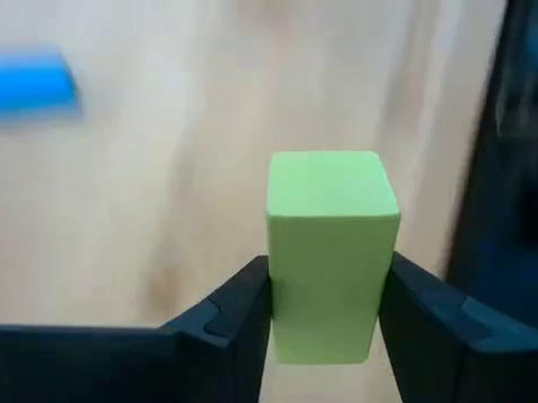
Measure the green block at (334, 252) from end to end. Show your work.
True span: about 6.2 cm
Edge pixels: (334, 152), (334, 363)
Apparent span = 363 - 152 = 211 px
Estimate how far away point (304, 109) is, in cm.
27.7
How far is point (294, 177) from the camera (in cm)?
8.8
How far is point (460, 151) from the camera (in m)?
0.318
